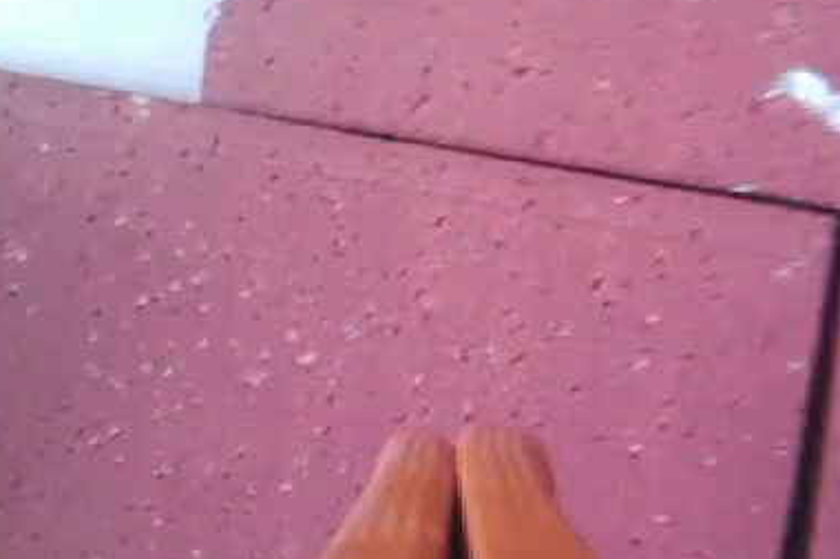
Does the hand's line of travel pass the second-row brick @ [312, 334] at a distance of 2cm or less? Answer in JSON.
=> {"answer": false}
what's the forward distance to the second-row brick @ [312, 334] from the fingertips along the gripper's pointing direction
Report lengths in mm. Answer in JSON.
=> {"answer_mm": 88}
